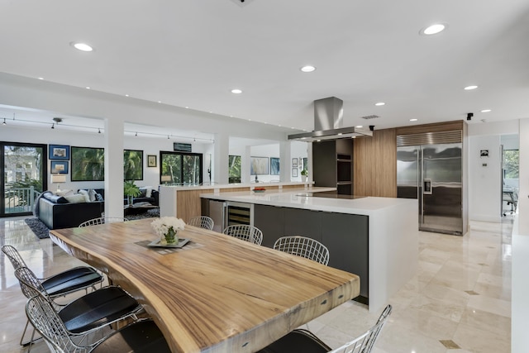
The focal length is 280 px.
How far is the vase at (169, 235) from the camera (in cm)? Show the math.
Edges: (170, 226), (170, 245)
Real size ≈ 13.3 cm
Apparent size = 245 - 226 = 19 px
Distance from the camera = focal length · real size / apparent size = 280 · 13.3 / 19 = 196.0 cm
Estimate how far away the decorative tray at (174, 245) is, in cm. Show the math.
Edges: (148, 243), (188, 243)
Real size ≈ 27.3 cm
Apparent size = 188 - 148 = 40 px
Distance from the camera = focal length · real size / apparent size = 280 · 27.3 / 40 = 191.1 cm
